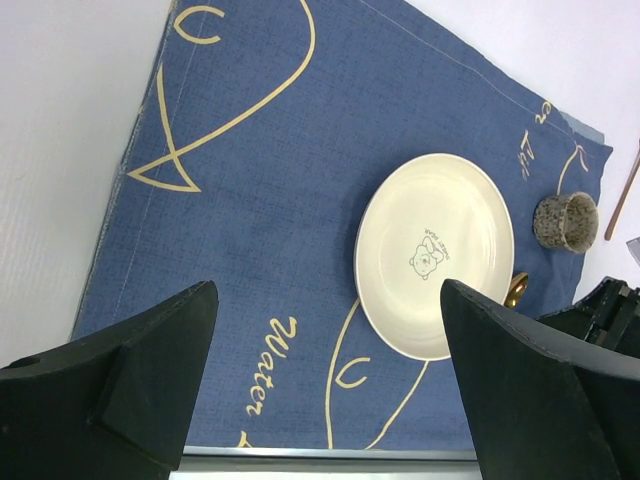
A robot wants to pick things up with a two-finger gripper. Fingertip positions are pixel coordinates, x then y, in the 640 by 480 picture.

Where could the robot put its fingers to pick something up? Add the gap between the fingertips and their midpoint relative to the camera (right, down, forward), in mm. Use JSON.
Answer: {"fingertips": [[556, 259], [560, 185]], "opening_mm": 90, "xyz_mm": [284, -22, 471]}

